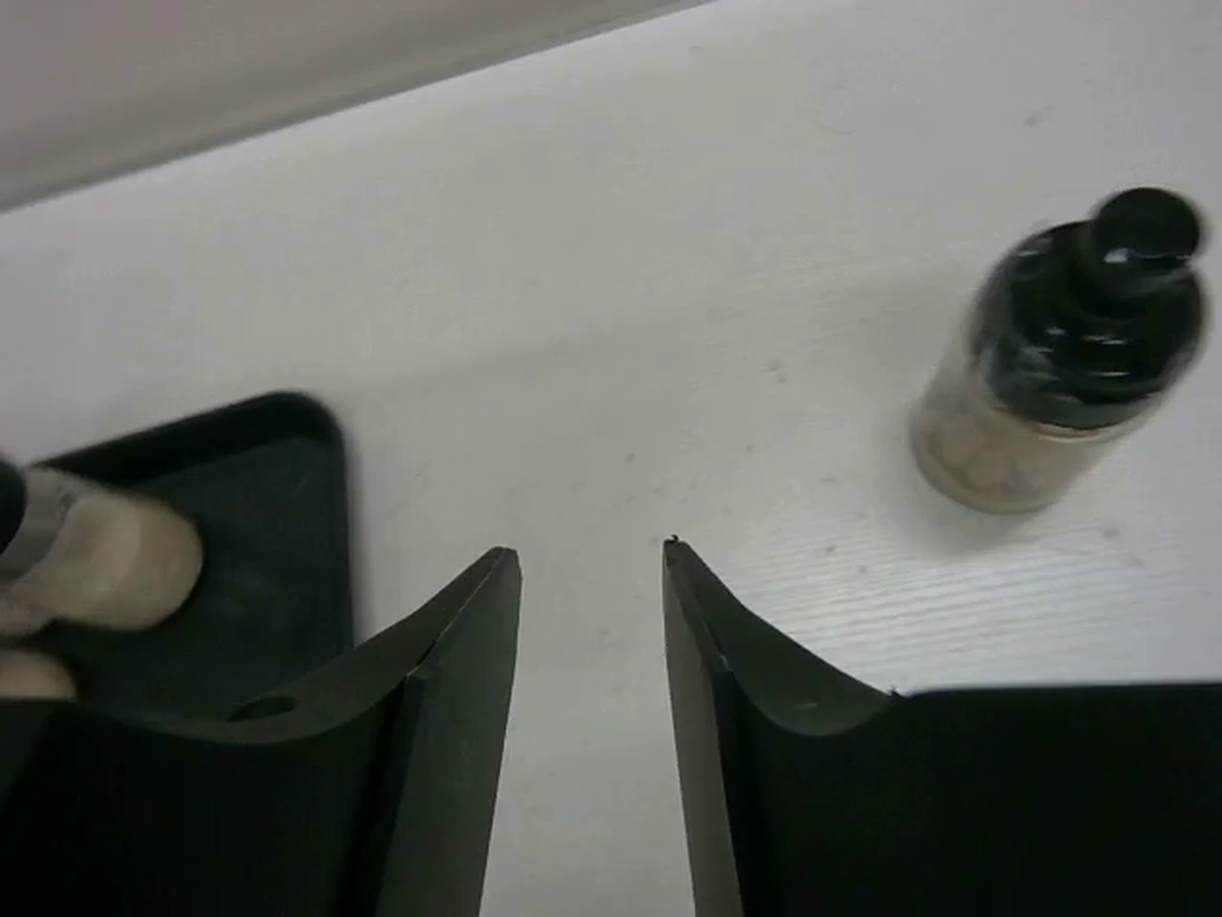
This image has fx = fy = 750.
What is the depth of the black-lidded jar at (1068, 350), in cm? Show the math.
Actual size ≈ 6.0 cm
Opposite edges: (993, 275), (1140, 423)
Apparent size = √((1140 - 993)² + (423 - 275)²) = 209 px
Depth = focal length · actual size / apparent size = 750 · 6.0 / 209 = 21.5 cm
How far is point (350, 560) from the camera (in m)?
0.337
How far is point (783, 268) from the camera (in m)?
0.357
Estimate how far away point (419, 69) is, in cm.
45.9
